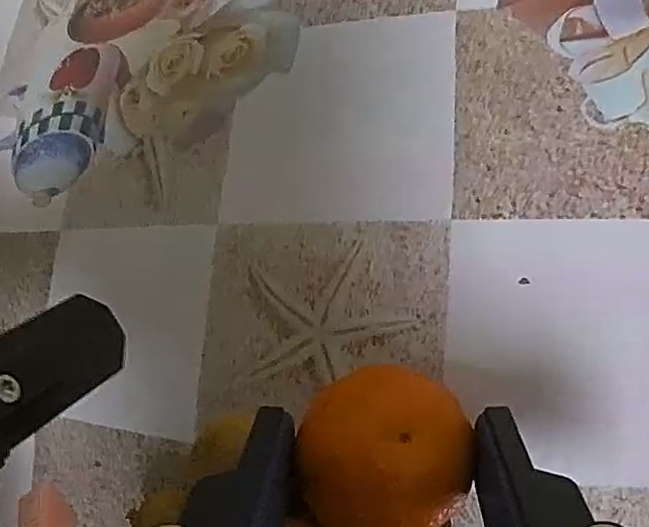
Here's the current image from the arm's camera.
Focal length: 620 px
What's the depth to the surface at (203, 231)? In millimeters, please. 177 millimeters
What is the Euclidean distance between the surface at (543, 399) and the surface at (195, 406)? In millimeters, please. 92 millimeters
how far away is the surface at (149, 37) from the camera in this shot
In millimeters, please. 206 millimeters
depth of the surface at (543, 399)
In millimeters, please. 131 millimeters
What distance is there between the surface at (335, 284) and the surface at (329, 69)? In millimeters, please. 63 millimeters
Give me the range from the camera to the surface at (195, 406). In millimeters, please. 165 millimeters
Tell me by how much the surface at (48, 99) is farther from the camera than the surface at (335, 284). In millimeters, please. 63 millimeters
